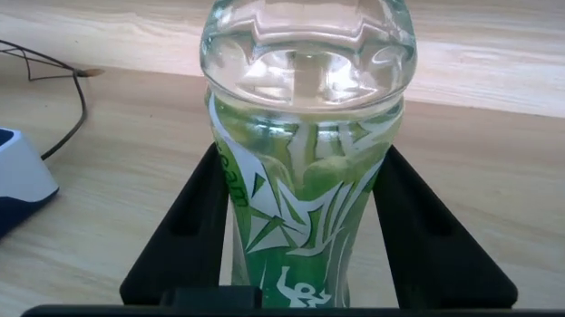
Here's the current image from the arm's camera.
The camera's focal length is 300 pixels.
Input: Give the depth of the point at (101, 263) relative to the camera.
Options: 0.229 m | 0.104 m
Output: 0.229 m
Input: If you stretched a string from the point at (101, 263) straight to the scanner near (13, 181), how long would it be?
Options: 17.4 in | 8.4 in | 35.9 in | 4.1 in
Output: 4.1 in
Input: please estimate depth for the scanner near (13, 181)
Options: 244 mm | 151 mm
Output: 244 mm
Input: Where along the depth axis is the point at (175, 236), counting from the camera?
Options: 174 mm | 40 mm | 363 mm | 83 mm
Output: 83 mm
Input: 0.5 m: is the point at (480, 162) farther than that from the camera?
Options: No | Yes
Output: No
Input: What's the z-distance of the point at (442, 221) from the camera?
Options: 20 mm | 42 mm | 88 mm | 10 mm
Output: 88 mm
